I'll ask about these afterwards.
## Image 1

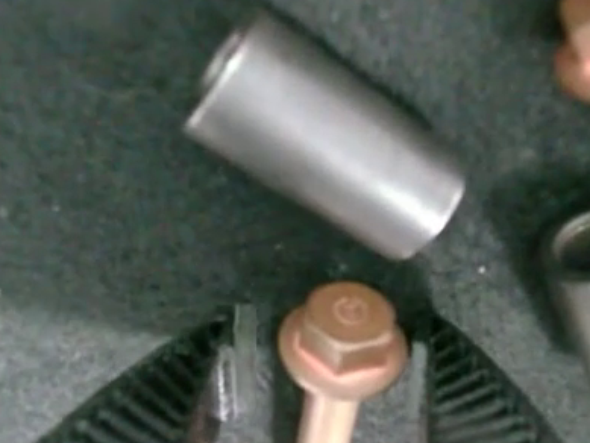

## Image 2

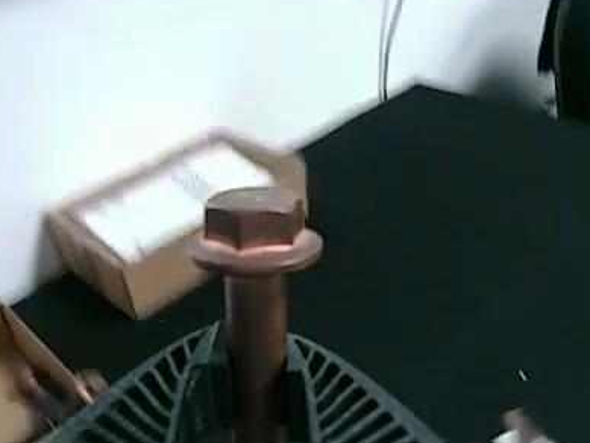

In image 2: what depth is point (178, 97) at I'd estimate 0.593 meters.
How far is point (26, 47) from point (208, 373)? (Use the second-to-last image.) Straight line: 0.054 meters.
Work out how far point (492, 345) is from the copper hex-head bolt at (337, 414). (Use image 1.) Estimated: 0.030 meters.
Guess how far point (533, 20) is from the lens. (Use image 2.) I'd say 0.973 meters.
